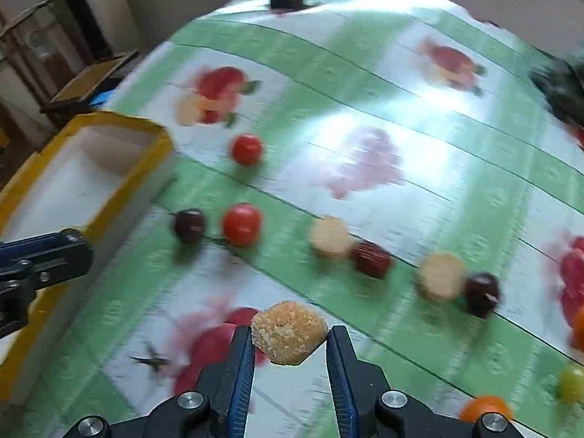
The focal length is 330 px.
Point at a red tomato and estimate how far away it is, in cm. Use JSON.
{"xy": [241, 225], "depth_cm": 23.3}
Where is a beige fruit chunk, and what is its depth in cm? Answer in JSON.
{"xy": [288, 330], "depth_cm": 11.6}
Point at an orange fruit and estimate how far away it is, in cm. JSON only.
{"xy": [475, 408], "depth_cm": 14.3}
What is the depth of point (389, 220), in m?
0.240
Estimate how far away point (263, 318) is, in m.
0.120
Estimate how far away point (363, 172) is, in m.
0.268
